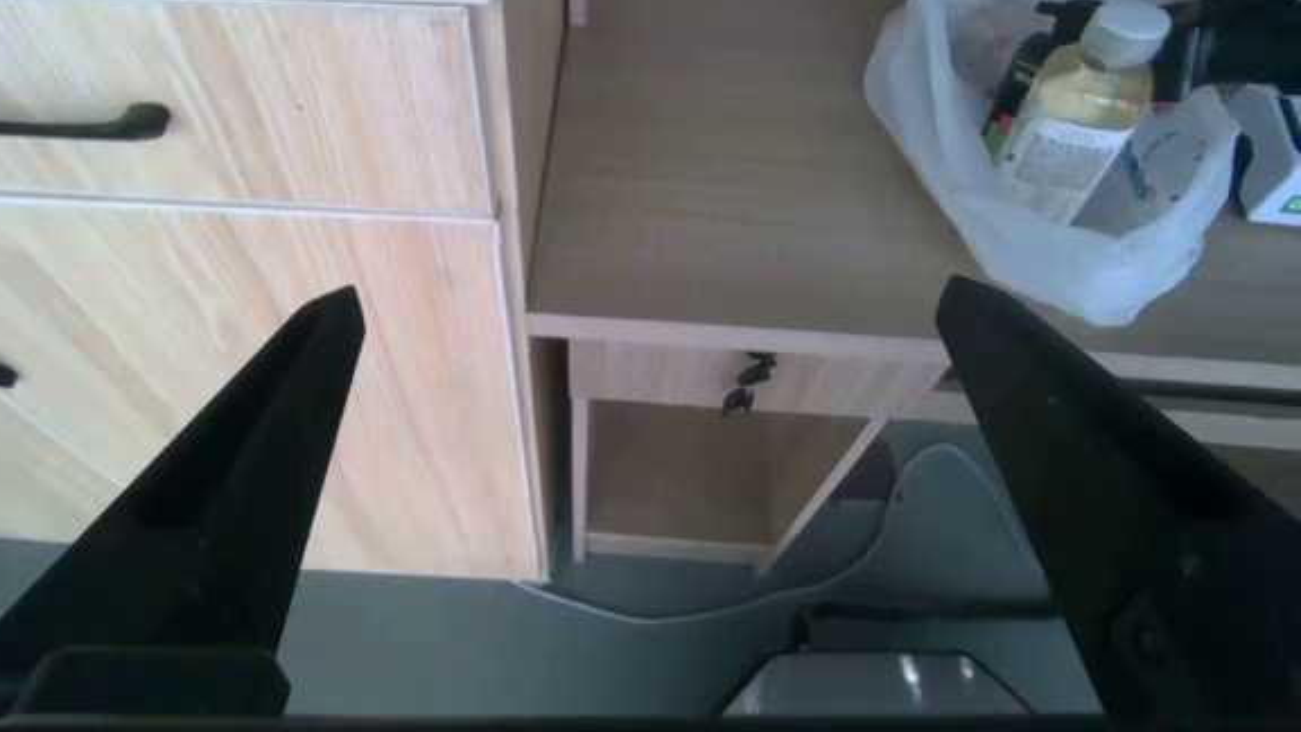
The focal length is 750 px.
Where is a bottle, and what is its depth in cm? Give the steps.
Location: (1087, 100)
Opposite edges: (1039, 70), (1130, 133)
Apparent span = sqrt((1130 - 1039)**2 + (133 - 70)**2) = 111 px
Actual span ~ 6.7 cm
Depth = focal length * actual span / apparent span = 750 * 6.7 / 111 = 45.3 cm
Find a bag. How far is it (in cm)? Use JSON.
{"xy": [1098, 267], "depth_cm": 42.0}
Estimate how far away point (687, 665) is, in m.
1.057
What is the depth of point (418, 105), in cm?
35.5
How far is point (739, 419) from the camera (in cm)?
113.1
